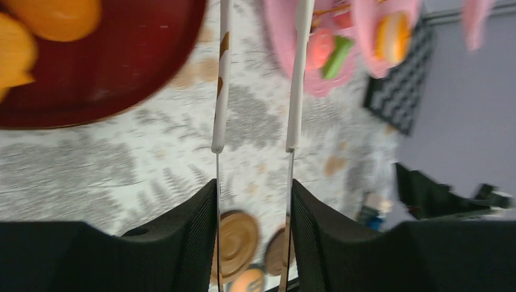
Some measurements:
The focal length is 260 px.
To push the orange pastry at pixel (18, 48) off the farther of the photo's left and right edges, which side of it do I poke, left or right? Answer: left
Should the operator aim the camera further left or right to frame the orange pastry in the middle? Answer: left
